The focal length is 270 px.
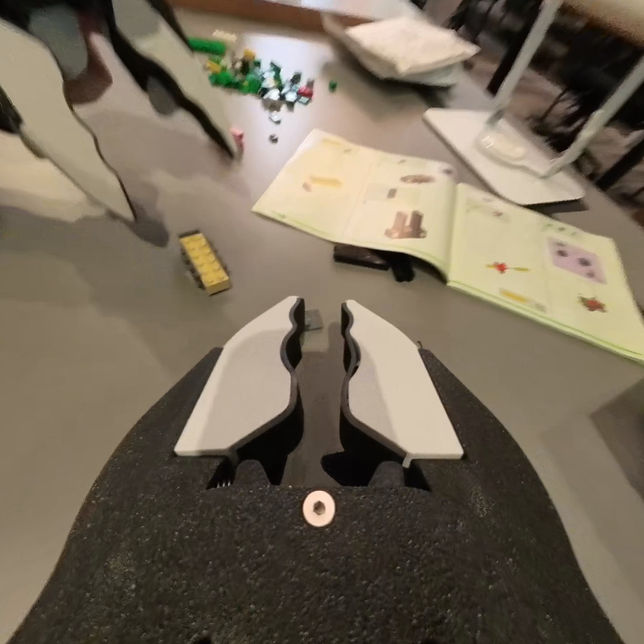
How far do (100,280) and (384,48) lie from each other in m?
0.517

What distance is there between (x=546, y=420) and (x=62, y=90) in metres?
0.352

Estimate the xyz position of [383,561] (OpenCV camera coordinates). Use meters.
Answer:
(0.010, 0.038, 0.043)

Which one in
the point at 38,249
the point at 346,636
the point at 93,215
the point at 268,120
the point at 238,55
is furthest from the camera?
the point at 238,55

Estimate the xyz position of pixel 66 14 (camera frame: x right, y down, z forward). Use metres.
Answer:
(-0.137, -0.165, 0.145)

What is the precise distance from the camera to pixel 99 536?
0.160 feet

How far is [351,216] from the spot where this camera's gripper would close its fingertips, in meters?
0.154

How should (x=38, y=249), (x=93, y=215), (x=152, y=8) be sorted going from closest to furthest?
(x=152, y=8) → (x=38, y=249) → (x=93, y=215)

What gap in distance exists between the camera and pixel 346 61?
473 millimetres

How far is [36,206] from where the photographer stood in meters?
0.203

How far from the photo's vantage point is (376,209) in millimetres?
268

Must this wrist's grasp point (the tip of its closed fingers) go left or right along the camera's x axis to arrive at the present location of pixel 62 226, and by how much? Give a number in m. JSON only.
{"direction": "left", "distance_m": 0.192}

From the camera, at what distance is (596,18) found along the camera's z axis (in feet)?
4.051

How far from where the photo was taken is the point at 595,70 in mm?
1207

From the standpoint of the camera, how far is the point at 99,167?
0.147 m

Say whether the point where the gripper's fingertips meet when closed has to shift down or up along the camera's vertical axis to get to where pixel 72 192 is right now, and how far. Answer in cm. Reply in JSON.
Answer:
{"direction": "up", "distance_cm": 9.5}

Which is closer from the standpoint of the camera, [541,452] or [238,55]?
[541,452]

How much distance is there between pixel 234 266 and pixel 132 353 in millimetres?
91

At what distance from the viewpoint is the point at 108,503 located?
2.10 inches

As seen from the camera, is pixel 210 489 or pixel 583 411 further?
pixel 583 411

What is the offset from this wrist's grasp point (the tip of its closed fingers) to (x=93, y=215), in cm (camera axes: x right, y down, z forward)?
(-17.7, -7.3, 6.6)

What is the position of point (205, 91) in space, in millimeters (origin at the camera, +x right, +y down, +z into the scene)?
(-76, -151, 177)

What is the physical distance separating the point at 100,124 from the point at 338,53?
1.443 feet

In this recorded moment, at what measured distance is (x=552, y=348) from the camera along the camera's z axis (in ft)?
0.761

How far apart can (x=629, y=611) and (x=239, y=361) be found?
0.816 ft

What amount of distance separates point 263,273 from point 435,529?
19.4 cm
